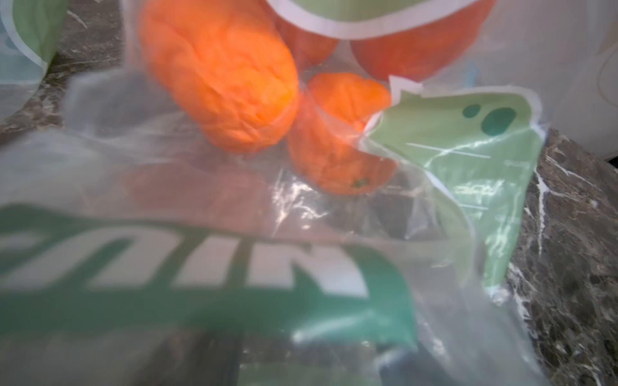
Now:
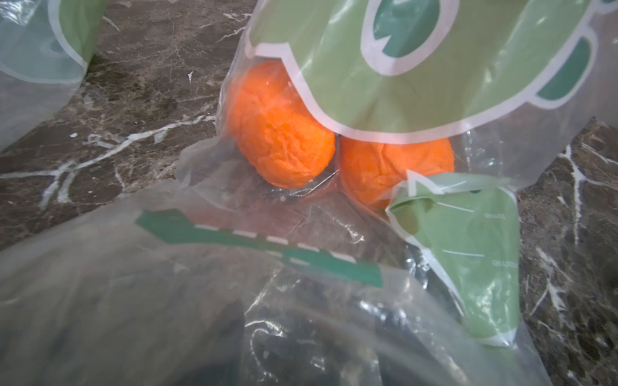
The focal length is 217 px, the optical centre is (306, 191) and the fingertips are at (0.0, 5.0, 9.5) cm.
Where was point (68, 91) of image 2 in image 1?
[24, 94]
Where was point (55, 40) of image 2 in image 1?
[8, 37]
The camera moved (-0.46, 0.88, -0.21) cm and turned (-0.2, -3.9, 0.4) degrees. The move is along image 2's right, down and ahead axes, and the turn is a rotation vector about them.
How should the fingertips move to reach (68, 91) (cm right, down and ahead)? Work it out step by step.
Match in image 1: (24, 94)
Lens distortion: small, but non-square pixels can throw off triangulation
Depth ~ 16.7 cm
Right of the camera ~ -18.4 cm
Down from the camera ~ -7.2 cm
From the fingertips = (right, down, depth) - fingertips = (-18.4, -7.2, 16.7) - (0.0, 5.0, 9.5) = (-18.4, -12.2, 7.2) cm
Would the fingertips close on that exact spot? no
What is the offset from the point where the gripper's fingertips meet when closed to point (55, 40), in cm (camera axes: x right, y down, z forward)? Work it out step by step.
Match in image 1: (8, 37)
Lens distortion: small
Without the rotation = (8, 37) rotated by (0.2, 3.9, -0.4) degrees = (45, 51)
Disparity in y = 51 - 40 = 11 px
Pixels from centre = 51 - 191 = -140 px
Depth = (focal length * move down - pixels from centre * move ahead) / disparity = (217 * 0.88 - (-140) * (-0.21)) / 11 = (190.96 - 29.4) / 11 = 161.56 / 11 = 14.7 cm
Right of the camera ~ -17.1 cm
Down from the camera ~ -9.7 cm
From the fingertips = (right, down, depth) - fingertips = (-17.1, -9.7, 14.7) - (0.0, 5.0, 9.5) = (-17.1, -14.7, 5.2) cm
Would the fingertips close on that exact spot? no
